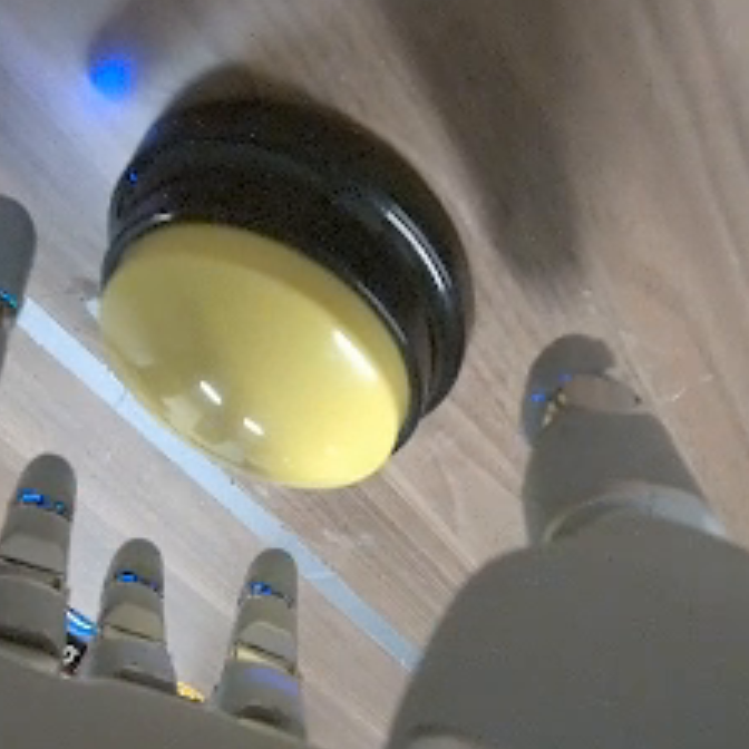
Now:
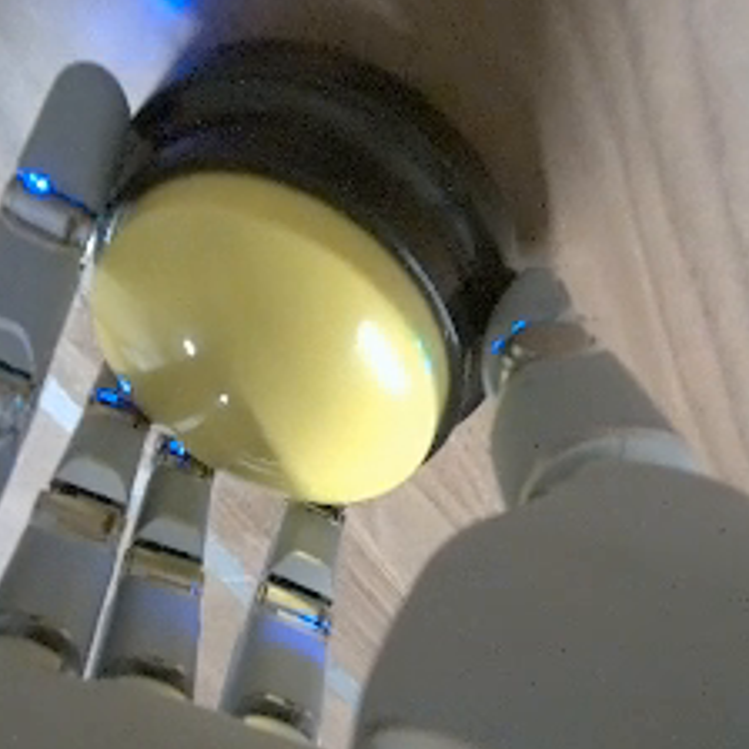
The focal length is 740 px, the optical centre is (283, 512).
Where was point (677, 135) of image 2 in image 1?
out of view
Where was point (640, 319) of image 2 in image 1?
[728, 293]
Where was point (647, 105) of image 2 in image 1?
[721, 65]
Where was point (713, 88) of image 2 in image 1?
out of view
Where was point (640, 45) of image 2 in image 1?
[710, 2]
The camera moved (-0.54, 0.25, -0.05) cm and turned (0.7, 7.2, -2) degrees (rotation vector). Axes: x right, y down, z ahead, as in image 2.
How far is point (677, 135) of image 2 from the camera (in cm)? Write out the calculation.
Match in image 1: out of view, so can't triangulate
Estimated depth ≈ 12.1 cm
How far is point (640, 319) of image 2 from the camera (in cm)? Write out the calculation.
Match in image 1: (728, 293)
Lens distortion: small, but non-square pixels can throw off triangulation
Estimated depth ≈ 15.1 cm
